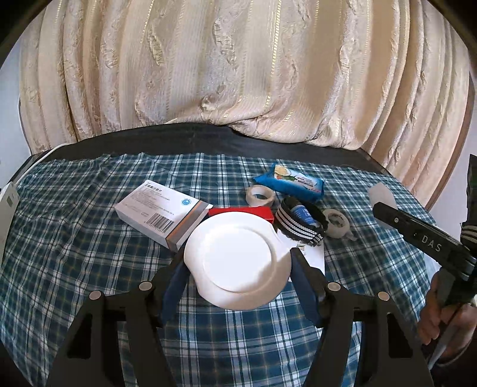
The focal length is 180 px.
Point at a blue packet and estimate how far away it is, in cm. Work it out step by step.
Location: (291, 182)
Opposite edges: (264, 173), (324, 193)
Size in the image = sqrt((324 - 264)**2 + (193 - 173)**2) = 63 px
Actual size ~ 9.4 cm
Distance = focal length * actual size / size in the image = 180 * 9.4 / 63 = 26.9 cm
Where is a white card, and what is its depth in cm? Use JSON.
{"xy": [314, 257], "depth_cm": 16.9}
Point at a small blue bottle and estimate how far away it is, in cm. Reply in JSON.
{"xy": [303, 214], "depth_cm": 18.7}
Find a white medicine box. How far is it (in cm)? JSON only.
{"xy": [164, 213], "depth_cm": 18.1}
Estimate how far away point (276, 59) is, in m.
0.323
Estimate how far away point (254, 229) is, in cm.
11.4
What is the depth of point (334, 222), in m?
0.227
